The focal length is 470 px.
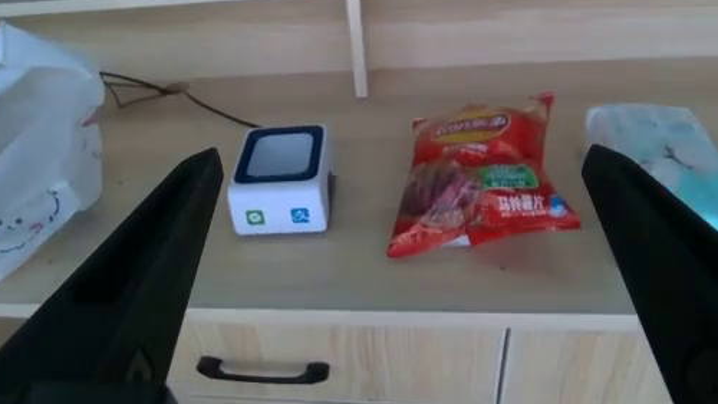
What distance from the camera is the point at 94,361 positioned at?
2.56 inches

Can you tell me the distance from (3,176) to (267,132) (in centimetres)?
21.1

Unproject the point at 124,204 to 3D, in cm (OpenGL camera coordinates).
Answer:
(-25.0, -0.3, -50.7)

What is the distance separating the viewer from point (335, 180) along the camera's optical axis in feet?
1.569

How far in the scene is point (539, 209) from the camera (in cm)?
33.5

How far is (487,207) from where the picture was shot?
0.343m

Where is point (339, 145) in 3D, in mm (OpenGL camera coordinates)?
(-22, 62, -532)

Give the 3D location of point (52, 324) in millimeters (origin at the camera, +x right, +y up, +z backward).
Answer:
(-45, -18, -71)

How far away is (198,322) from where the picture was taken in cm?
37.0

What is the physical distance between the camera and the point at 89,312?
2.81 inches

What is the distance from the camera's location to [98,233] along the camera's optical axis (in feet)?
1.581

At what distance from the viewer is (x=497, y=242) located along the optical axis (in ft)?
1.275

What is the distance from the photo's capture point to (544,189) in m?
0.344
